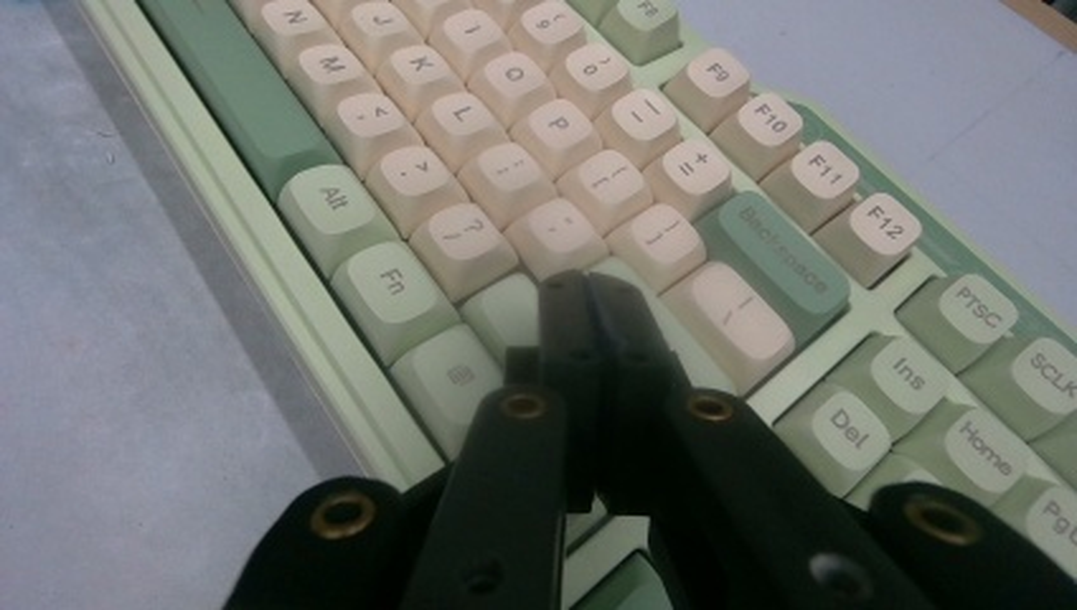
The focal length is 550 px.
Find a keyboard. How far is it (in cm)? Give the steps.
Position in the image: (435, 148)
Opposite edges: (202, 200), (1043, 310)
Apparent size = √((1043 - 202)² + (310 - 200)²) = 848 px
Physical size ≈ 20.2 cm
Depth = focal length × physical size / apparent size = 550 × 20.2 / 848 = 13.1 cm
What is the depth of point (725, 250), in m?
0.126
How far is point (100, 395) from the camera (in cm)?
11.4
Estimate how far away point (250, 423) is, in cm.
11.8
